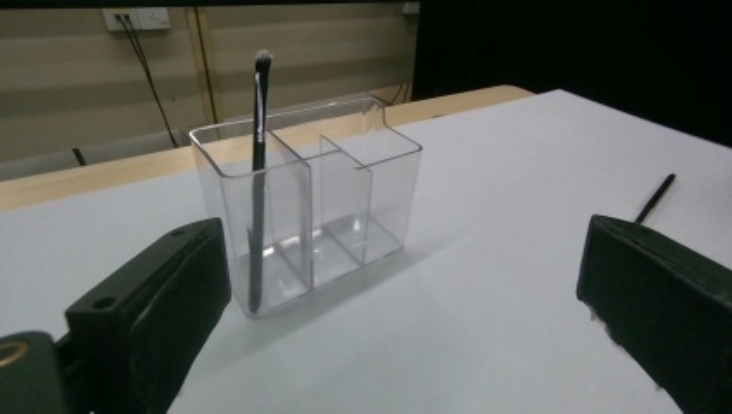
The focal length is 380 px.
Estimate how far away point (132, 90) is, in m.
1.21
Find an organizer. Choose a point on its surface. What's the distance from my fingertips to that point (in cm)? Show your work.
Where the fingertips would meet: at (400, 228), depth ~ 11.2 cm
Organizer: at (327, 200), depth ~ 21.0 cm
Ahead = object depth - fingertip depth = 21.0 - 11.2 = 9.8 cm
Right of the fingertips ~ -3.2 cm
Down from the fingertips ~ -1.0 cm
Straight-line distance = sqrt(ahead**2 + right**2 + down**2) = sqrt(9.8**2 + (-3.2)**2 + (-1.0)**2) = 10.4 cm
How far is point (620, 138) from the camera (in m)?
0.49
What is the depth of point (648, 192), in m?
0.39
